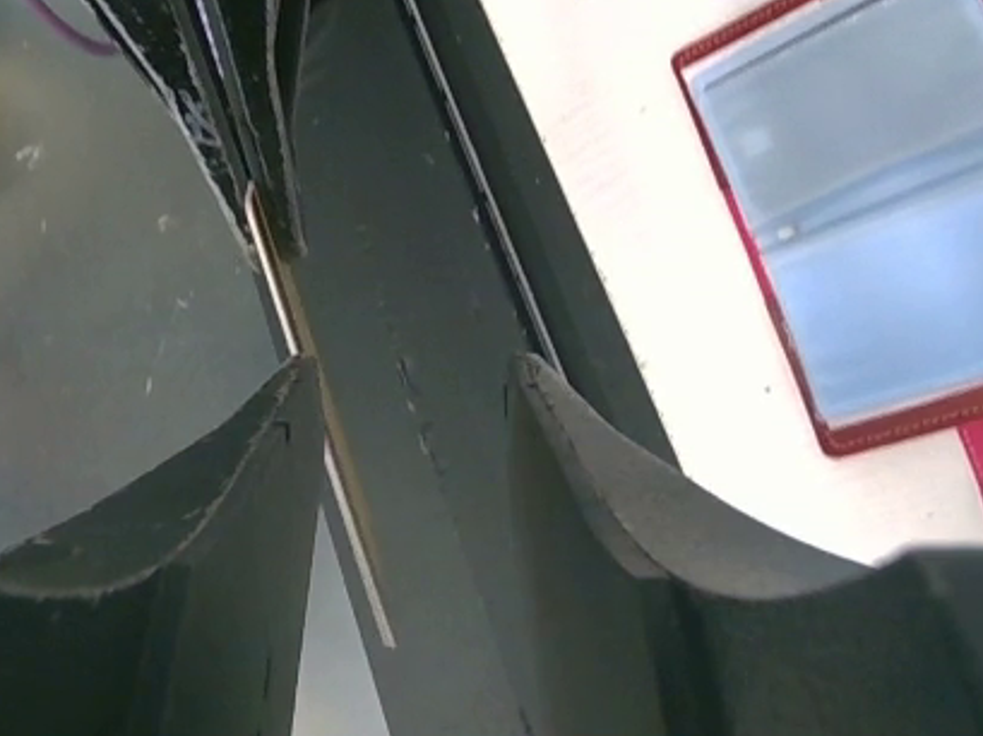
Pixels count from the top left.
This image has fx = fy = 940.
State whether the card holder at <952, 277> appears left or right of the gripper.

Right

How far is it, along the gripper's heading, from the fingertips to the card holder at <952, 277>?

10.1 centimeters

